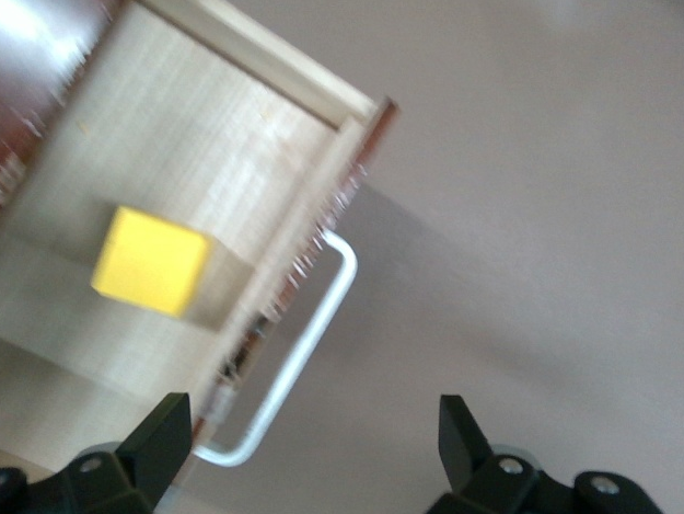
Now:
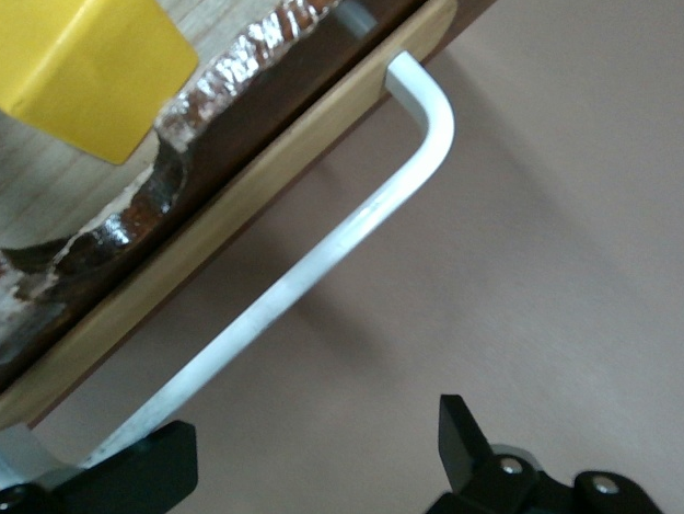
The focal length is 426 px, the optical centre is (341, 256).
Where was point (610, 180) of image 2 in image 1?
[376, 154]
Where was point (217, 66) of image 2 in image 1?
moved
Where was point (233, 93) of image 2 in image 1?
moved
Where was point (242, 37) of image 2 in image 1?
moved
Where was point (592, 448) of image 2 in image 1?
[406, 309]
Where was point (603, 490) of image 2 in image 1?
on the gripper
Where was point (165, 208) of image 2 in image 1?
moved
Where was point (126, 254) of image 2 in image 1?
moved
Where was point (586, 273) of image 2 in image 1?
[377, 214]
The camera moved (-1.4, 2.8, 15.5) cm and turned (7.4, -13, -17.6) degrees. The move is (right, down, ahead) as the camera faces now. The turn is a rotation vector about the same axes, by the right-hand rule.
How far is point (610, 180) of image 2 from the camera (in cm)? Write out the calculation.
In image 1: (376, 154)
Lens distortion: small
Without the rotation = (376, 154) rotated by (-7.4, 13, 17.6) degrees = (496, 237)
Shift in x = 496 - 610 = -114 px
Pixels from centre = 496 - 341 = 155 px
Depth = (focal length * move right - pixels from centre * move ahead) / shift = (426 * (-1.4) - 155 * 15.5) / (-114) = (-596.4 - 2402.5) / (-114) = -2998.9 / (-114) = 26.3 cm
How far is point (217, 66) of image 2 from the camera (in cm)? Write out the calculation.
In image 1: it moved, so can't triangulate
Depth by eye ~ 9.5 cm
